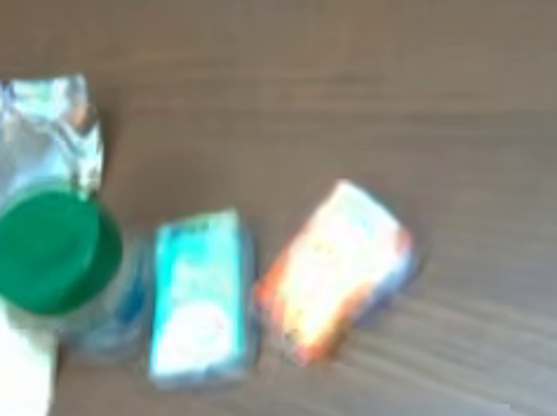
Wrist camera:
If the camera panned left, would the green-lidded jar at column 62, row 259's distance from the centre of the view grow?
No.
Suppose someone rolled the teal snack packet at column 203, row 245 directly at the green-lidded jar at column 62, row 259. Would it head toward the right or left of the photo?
Left.
